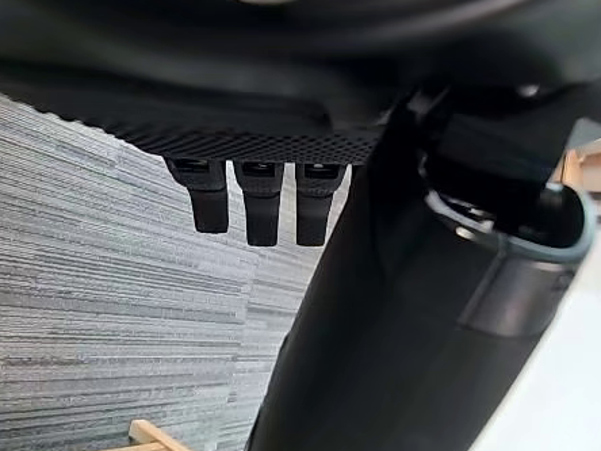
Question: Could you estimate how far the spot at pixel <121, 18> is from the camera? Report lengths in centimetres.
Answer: 5

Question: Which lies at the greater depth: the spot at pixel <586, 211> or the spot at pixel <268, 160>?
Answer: spot at pixel <268, 160>

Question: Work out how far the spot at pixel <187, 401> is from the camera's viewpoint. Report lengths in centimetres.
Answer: 80

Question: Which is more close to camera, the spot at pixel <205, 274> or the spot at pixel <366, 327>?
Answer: spot at pixel <366, 327>

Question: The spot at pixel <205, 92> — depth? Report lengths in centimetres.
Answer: 6

